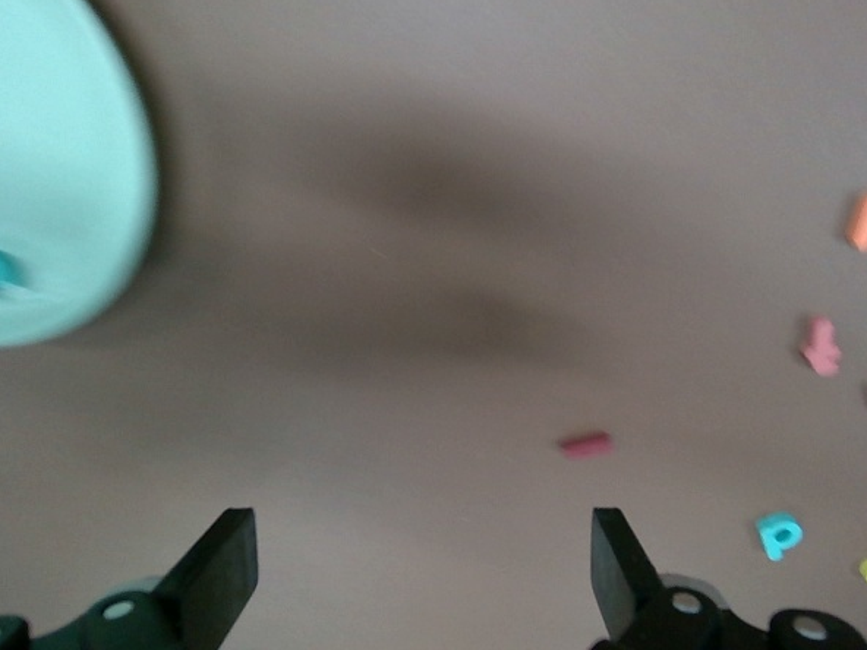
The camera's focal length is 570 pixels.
forward distance from fingertips along the gripper's pointing direction to the green plate at (71, 145): 96 millimetres
the green plate at (71, 145) left/right of gripper: Left
EE vertical move in image to aim at the green plate at (71, 145): Up
